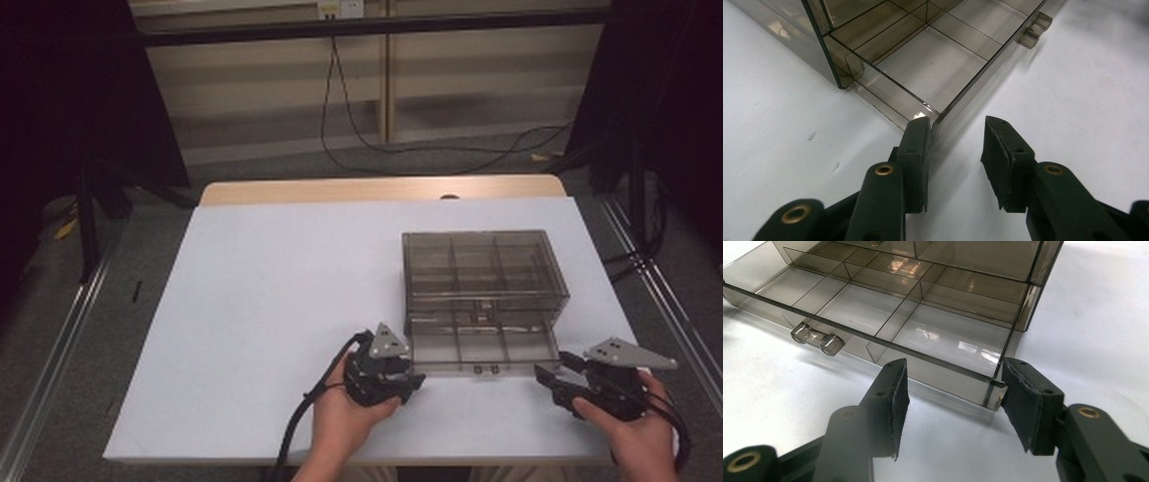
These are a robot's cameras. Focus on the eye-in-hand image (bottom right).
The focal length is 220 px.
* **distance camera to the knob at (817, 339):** 11.8 centimeters
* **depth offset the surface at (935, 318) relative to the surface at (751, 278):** -4.6 centimeters
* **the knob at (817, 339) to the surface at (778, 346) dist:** 6.6 centimeters
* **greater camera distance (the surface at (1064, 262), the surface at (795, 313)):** The surface at (1064, 262)
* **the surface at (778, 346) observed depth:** 15.9 centimeters
